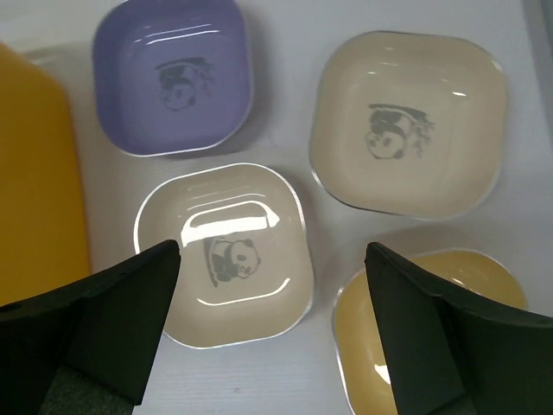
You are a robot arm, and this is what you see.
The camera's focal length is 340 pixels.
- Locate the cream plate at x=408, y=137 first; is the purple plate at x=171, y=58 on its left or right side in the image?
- Left
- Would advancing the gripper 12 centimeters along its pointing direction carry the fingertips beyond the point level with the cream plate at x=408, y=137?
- No
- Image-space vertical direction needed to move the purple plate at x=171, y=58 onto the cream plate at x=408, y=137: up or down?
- Down
